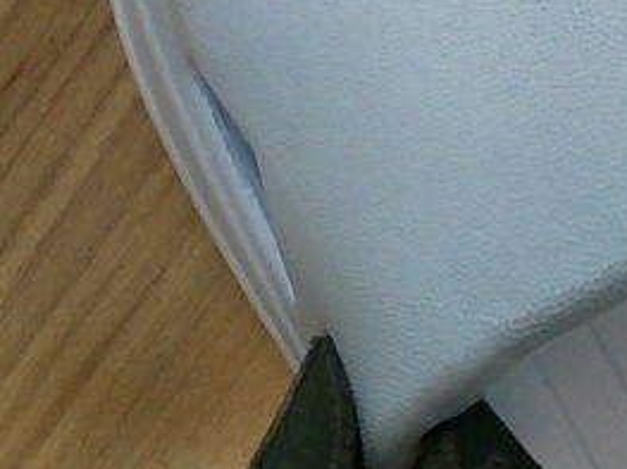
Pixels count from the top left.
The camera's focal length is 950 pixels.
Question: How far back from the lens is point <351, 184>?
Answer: 8.6 cm

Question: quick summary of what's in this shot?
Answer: A close-up of a pale, textured item with a ridged rim, next to a wood-grain surface, with dark gripper tips at the bottom edge.

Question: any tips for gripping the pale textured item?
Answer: Grip gently, avoid denting it.

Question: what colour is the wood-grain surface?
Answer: It's a warm light brown.

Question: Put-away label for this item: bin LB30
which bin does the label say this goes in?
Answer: It goes in bin LB30.

